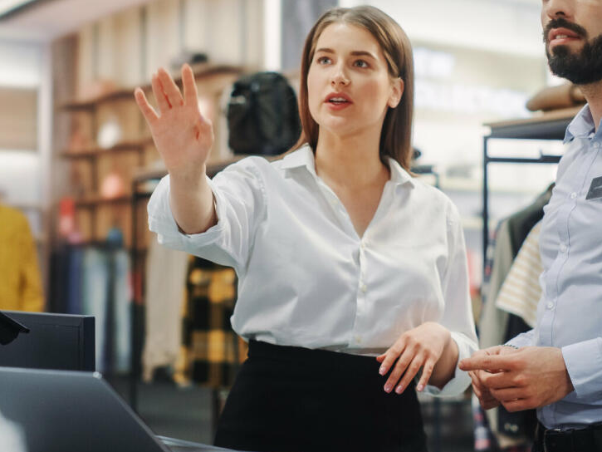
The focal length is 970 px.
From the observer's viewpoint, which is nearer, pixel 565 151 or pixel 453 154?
pixel 565 151

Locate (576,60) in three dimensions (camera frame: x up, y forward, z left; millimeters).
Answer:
(288, 1662, -480)

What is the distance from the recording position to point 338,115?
1968mm

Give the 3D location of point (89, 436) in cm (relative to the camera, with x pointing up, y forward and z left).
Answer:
(-25, 115, 25)

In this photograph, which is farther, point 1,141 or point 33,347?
point 1,141

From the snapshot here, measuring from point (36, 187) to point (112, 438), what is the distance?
420 inches

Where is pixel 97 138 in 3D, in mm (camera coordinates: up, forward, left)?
(946, 10563, 2188)

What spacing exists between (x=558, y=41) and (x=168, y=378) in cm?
765

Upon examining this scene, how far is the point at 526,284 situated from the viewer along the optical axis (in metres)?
3.27

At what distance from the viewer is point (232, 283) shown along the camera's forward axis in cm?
471

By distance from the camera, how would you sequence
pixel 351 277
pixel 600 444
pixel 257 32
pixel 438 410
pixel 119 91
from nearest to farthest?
1. pixel 600 444
2. pixel 351 277
3. pixel 438 410
4. pixel 257 32
5. pixel 119 91

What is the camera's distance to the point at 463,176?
7.76 m

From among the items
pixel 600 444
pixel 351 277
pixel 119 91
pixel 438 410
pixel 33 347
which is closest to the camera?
pixel 33 347

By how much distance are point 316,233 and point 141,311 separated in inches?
286

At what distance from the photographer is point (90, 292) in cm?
986

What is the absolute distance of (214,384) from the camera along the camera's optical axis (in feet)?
15.6

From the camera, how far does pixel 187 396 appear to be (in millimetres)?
8976

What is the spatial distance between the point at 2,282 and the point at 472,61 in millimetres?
4700

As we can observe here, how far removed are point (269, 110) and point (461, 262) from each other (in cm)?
222

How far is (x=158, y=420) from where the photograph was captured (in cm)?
782

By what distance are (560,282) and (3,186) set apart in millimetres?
10182

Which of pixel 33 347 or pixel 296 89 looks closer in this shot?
pixel 33 347

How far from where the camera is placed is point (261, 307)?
1.90 meters
